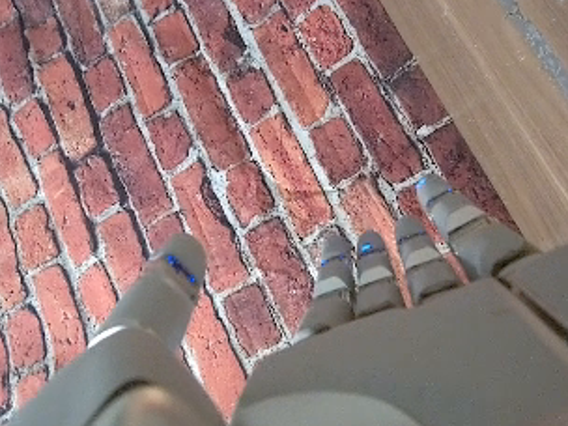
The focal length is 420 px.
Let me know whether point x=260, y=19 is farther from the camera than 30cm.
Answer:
Yes
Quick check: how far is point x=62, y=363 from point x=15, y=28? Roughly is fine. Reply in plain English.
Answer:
About 56cm apart.
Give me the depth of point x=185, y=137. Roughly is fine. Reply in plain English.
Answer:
Approximately 66cm.
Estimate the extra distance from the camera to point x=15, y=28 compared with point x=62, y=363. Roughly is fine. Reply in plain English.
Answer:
My estimate is 14cm.
